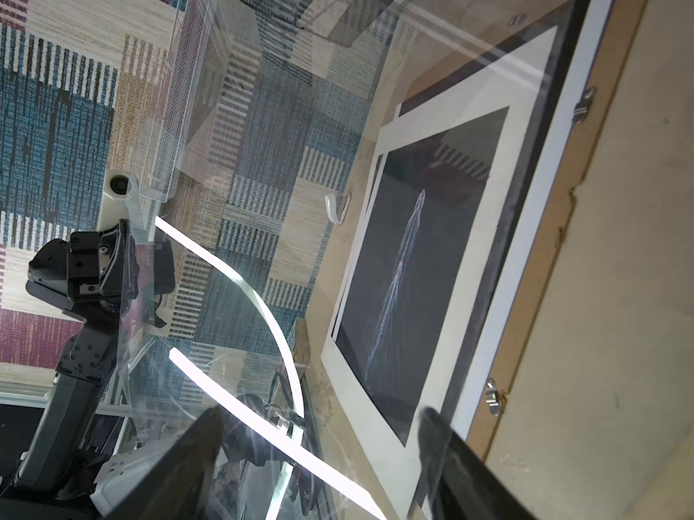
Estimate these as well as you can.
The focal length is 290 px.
Question: How far would I have to move to get from the pane at <267, 179> to the spot at pixel <587, 229> in a straight line? In cm, please. Format: JSON
Answer: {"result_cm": 62.1}

Question: How far would I have to move to get from the spot at pixel <446, 127> to the spot at pixel <303, 242> in a straight line? In cm, please. Format: JSON
Answer: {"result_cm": 47.6}

Question: How far would I have to move to get from the spot at pixel <198, 324> to the spot at pixel <310, 146> in a straight line? In cm, please. Format: JSON
Answer: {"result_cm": 46.3}

Question: How far would I have to move to get from the spot at pixel <176, 85> to the spot at pixel <393, 80> in a straight line? In cm, please. Format: JSON
Answer: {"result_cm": 42.9}

Question: Identify the one closer to the camera: the spot at pixel <446, 127> or the spot at pixel <303, 242>. Format: JSON
Answer: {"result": "spot at pixel <446, 127>"}

Question: If I'm looking through this camera, how far away is the spot at pixel <176, 85>? In cm, please. Format: JSON
Answer: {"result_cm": 55.8}

